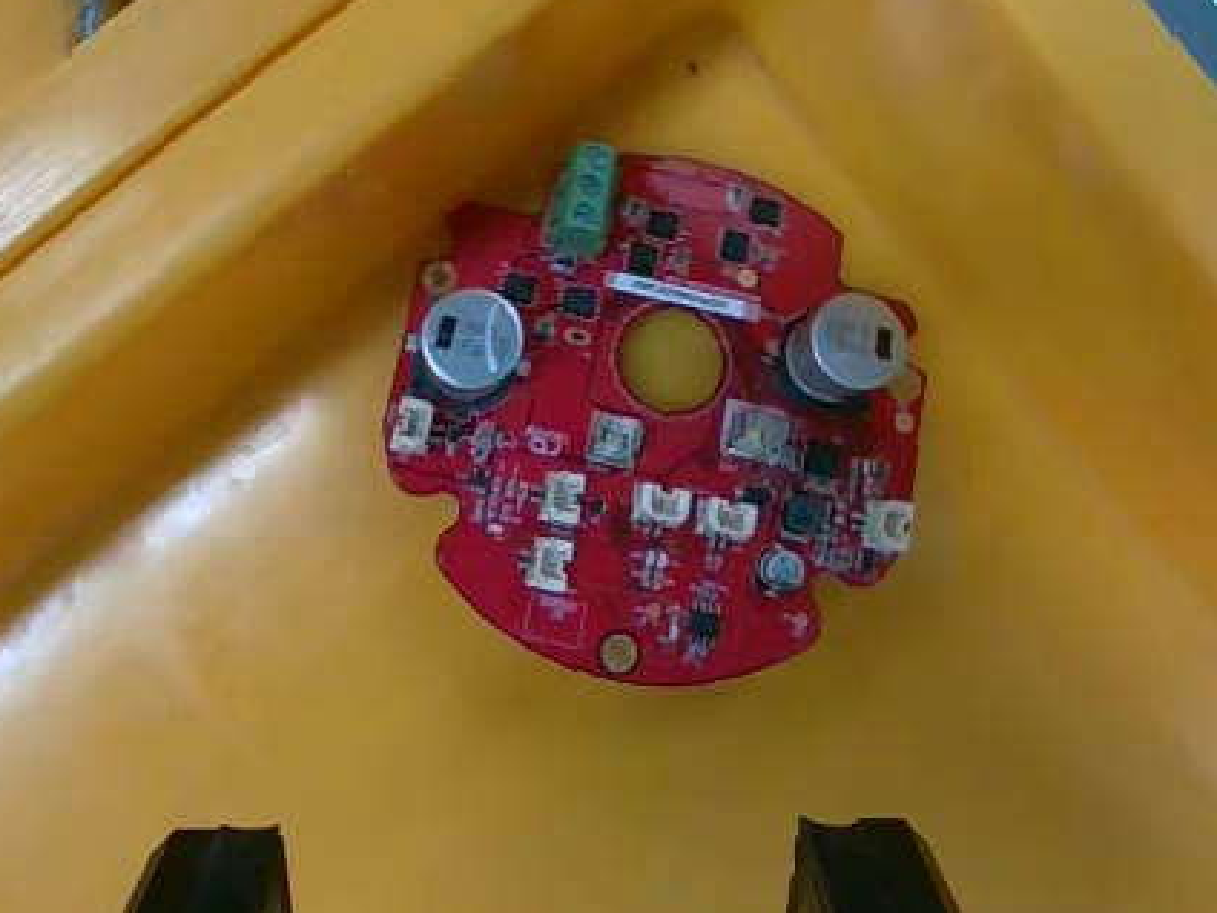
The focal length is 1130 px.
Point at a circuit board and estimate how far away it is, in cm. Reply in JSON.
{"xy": [506, 374], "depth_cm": 17.8}
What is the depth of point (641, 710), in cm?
20.1
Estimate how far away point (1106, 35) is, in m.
0.147
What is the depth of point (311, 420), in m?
0.199
